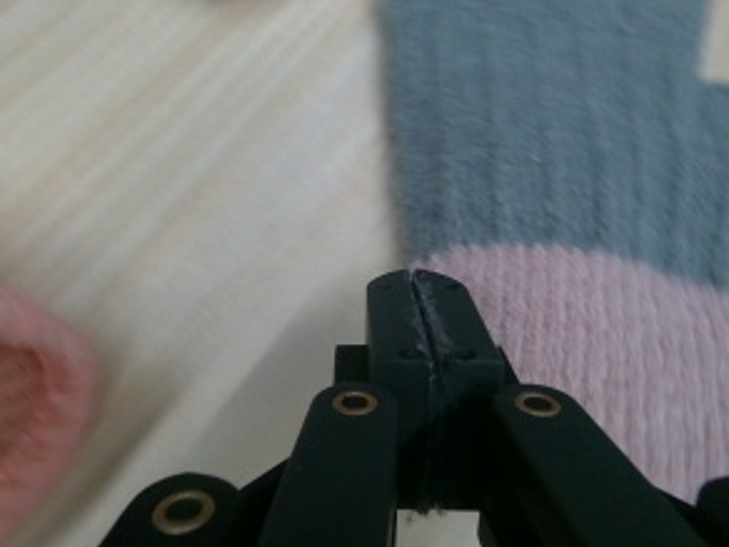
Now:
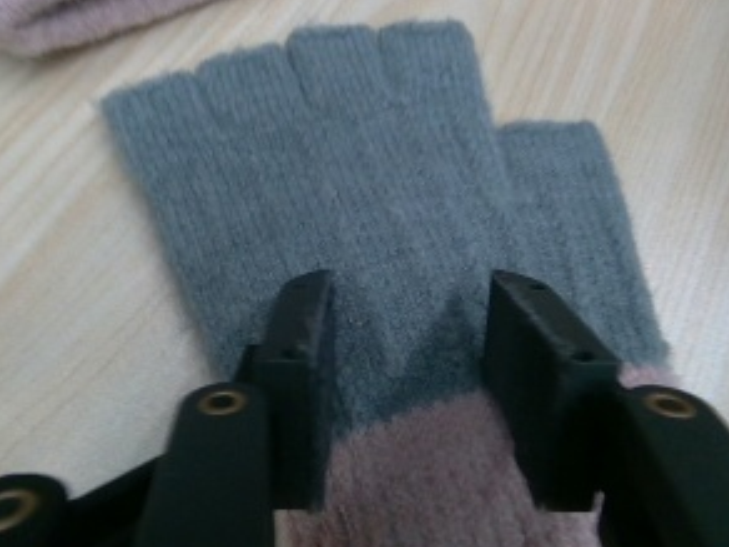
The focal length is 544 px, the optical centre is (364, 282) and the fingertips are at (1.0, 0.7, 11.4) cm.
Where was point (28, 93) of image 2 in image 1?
[218, 11]
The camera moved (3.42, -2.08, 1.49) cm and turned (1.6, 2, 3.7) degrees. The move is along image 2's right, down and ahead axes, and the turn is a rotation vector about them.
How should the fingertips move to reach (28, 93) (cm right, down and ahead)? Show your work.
In image 1: (218, 11)
Lens distortion: small
Corrected for the turn = (218, 11) rotated by (-1.6, -2, -3.7) degrees = (183, 37)
Shift in x = 183 - 28 = 155 px
Pixels from centre = 183 - 364 = -181 px
Depth = (focal length * move right - pixels from centre * move ahead) / shift = (544 * 3.42 - (-181) * 1.49) / 155 = (1860.48 - (-269.69)) / 155 = 2130.17 / 155 = 13.7 cm
Right of the camera = (x - centre x) * depth / focal length = (28 - 364) * 13.7 / 544 = -8.5 cm
Down from the camera = (y - centre y) * depth / focal length = (93 - 282) * 13.7 / 544 = -4.8 cm
From the fingertips = (right, down, depth) - fingertips = (-8.5, -4.8, 13.7) - (1.0, 0.7, 11.4) = (-9.5, -5.5, 2.3) cm
Is that point where the fingertips would close? no
